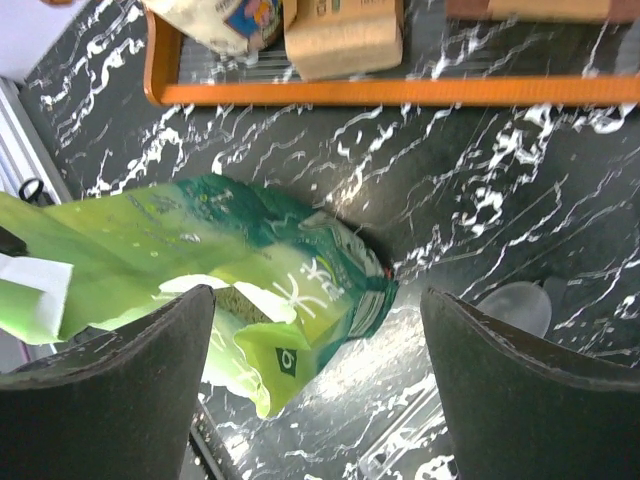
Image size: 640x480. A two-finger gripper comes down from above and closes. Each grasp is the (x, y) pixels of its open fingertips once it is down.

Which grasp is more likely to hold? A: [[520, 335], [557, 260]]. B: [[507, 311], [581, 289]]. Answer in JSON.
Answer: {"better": "A", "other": "slips"}

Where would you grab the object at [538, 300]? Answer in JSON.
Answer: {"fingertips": [[524, 343], [565, 257]]}

